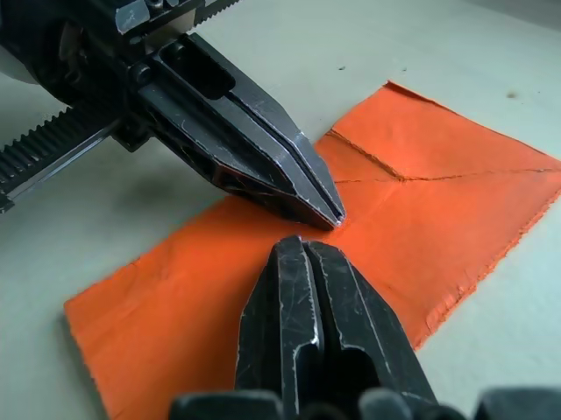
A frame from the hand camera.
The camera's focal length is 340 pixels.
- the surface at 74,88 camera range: 0.10 meters.
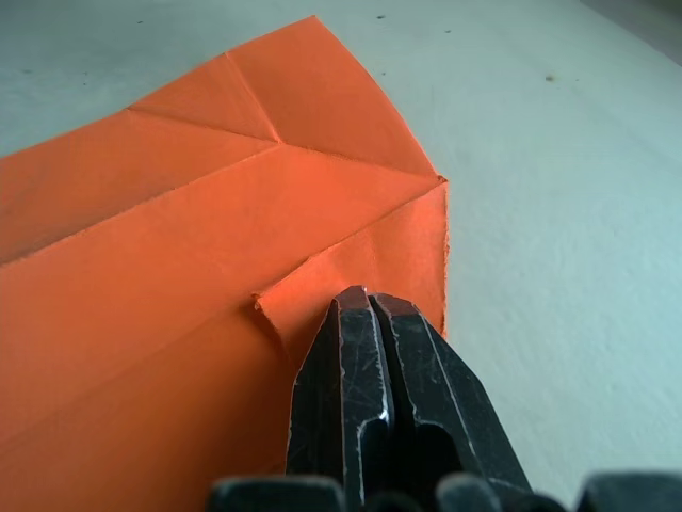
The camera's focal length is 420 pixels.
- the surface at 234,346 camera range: 0.10 meters.
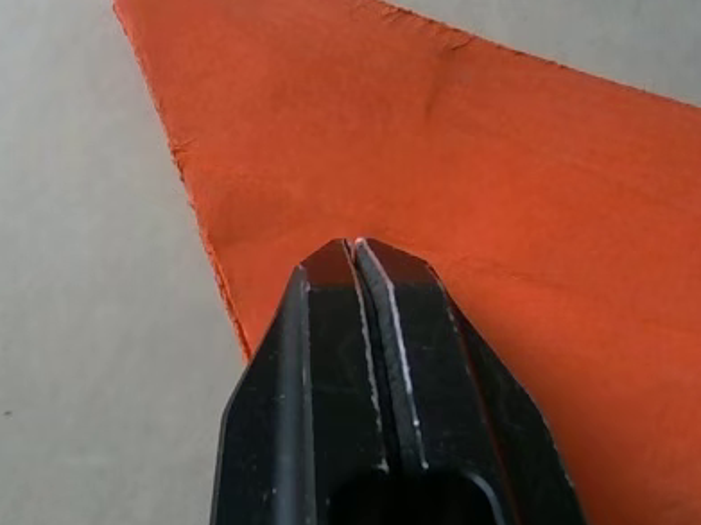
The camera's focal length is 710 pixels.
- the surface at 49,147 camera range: 0.11 meters.
